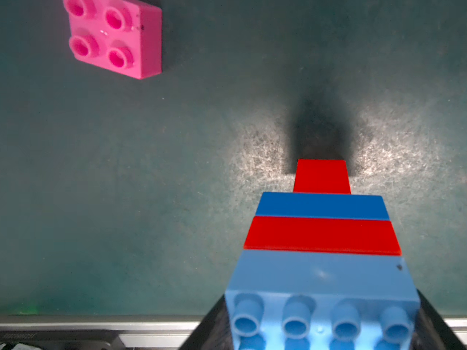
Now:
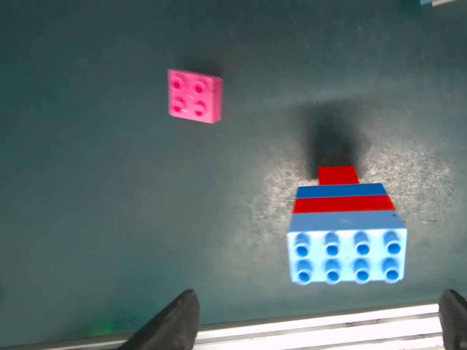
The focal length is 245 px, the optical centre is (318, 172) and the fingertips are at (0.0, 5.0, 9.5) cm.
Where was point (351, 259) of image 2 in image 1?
[327, 335]
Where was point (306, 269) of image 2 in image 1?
[252, 349]
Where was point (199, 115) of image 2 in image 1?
[120, 65]
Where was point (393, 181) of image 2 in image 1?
[393, 186]
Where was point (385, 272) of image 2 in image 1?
out of view
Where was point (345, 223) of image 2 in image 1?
[322, 278]
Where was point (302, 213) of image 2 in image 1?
[258, 250]
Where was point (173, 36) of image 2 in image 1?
out of view
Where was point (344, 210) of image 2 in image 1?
[324, 247]
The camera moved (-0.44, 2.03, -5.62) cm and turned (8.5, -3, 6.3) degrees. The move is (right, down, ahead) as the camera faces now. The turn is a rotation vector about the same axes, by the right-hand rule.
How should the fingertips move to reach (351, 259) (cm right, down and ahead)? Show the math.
In image 1: (327, 335)
Lens distortion: small
Without the rotation = (327, 335) rotated by (-8.5, 3, -6.3) degrees = (364, 392)
Parallax in y = 392 - 259 = 133 px
Pixels from centre = 392 - 172 = 220 px
Depth = (focal length × move down - pixels from centre × move ahead) / parallax = (245 × 2.03 - 220 × (-5.62)) / 133 = (497.35 - (-1236.4)) / 133 = 1733.75 / 133 = 13.0 cm
Right of the camera ≈ 1.8 cm
Down from the camera ≈ 4.4 cm
Offset = (right, down, depth) - fingertips = (1.8, 4.4, 13.0) - (0.0, 5.0, 9.5) = (1.8, -0.6, 3.5) cm
Would closing now pinch that exact spot? no
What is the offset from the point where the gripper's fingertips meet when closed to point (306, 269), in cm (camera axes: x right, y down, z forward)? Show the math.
In image 1: (252, 349)
Lens distortion: small
Without the rotation = (252, 349) rotated by (-8.5, 3, -6.3) degrees = (282, 415)
Parallax in y = 415 - 269 = 146 px
Pixels from centre = 415 - 172 = 243 px
Depth = (focal length × move down - pixels from centre × move ahead) / parallax = (245 × 2.03 - 243 × (-5.62)) / 146 = (497.35 - (-1365.66)) / 146 = 1863.01 / 146 = 12.8 cm
Right of the camera ≈ -0.6 cm
Down from the camera ≈ 4.8 cm
Offset = (right, down, depth) - fingertips = (-0.6, 4.8, 12.8) - (0.0, 5.0, 9.5) = (-0.6, -0.2, 3.3) cm
Would closing now pinch that exact spot? no
